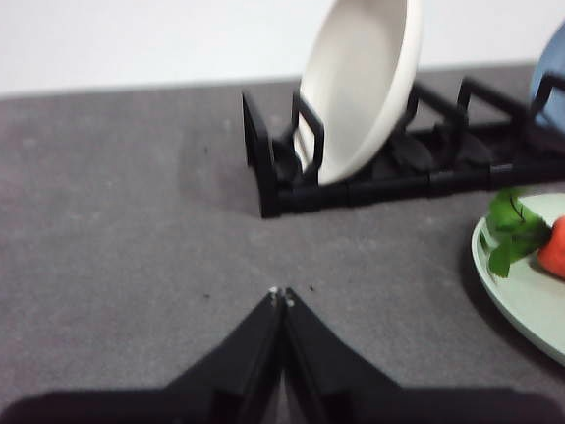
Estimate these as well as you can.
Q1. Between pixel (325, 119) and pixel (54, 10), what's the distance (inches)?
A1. Approximately 18.0 in.

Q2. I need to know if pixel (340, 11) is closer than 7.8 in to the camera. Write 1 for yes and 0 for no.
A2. 0

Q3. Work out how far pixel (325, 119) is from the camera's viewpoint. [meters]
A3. Roughly 0.445 m from the viewpoint.

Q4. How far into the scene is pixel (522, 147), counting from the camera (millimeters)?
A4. About 482 mm.

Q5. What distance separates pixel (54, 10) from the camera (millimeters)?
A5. It's 638 mm away.

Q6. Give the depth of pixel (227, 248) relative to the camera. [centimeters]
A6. The camera is 34.8 cm from pixel (227, 248).

